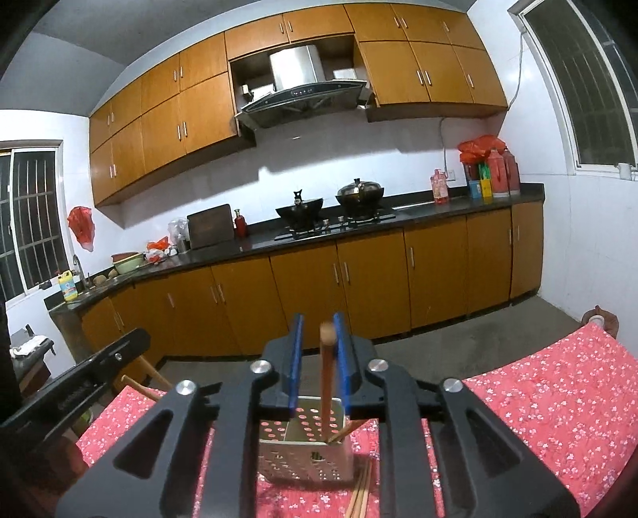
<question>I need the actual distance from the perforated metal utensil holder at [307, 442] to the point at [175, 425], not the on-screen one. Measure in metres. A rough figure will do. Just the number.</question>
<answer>0.18</answer>
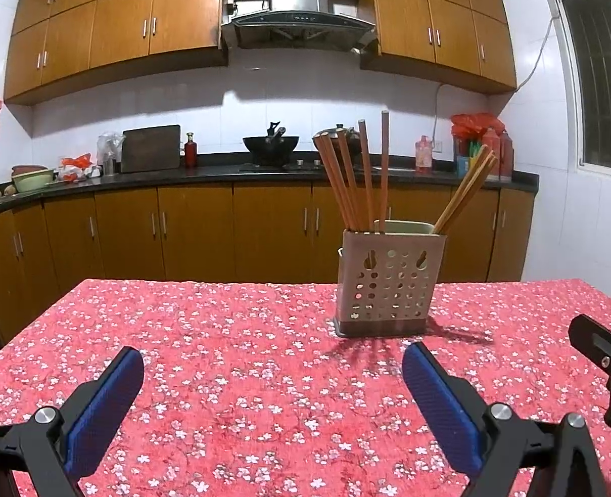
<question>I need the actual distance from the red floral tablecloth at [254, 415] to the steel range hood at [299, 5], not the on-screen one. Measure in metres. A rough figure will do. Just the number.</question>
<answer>1.98</answer>
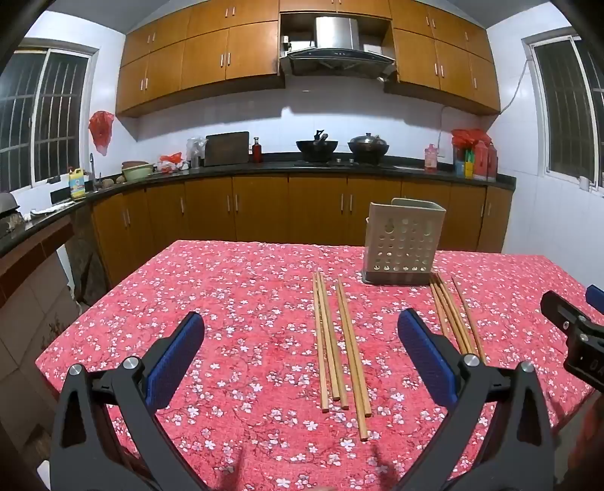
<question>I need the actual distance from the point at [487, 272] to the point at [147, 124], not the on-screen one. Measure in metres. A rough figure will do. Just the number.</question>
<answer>2.86</answer>
